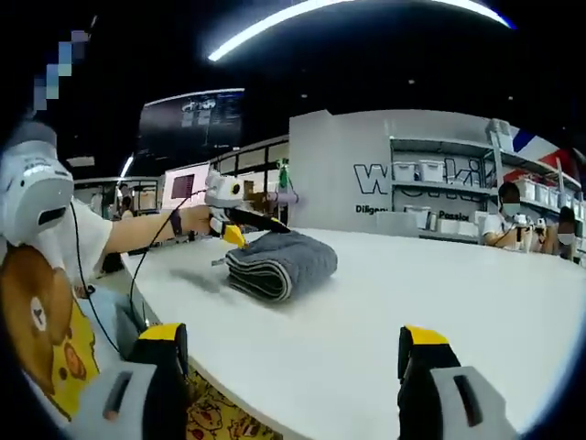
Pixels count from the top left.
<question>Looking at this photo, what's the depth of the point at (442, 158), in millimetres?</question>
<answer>1986 mm</answer>
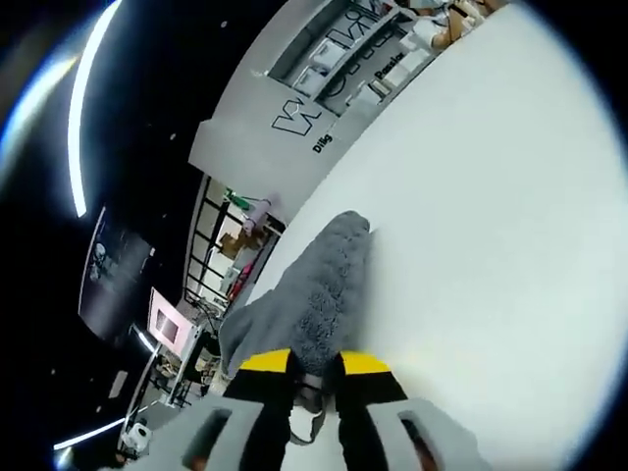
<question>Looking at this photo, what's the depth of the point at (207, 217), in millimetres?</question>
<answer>4056 mm</answer>
